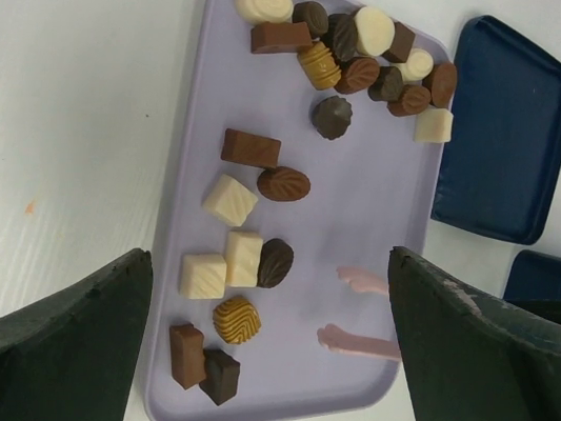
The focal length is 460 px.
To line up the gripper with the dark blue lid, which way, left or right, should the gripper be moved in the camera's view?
Right.

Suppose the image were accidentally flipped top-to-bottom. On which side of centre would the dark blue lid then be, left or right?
Right.

